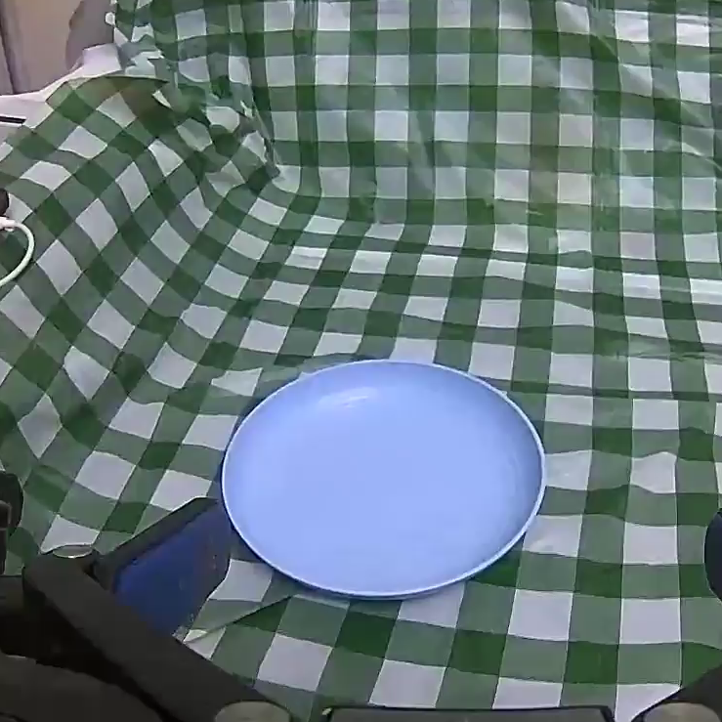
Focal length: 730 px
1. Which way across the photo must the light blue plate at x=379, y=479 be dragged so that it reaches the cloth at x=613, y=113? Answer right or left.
right
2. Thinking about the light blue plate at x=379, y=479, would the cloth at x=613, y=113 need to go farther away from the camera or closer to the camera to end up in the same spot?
closer
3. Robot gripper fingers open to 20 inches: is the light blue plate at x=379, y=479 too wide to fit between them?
no
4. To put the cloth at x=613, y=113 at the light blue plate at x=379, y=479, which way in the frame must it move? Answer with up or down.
down
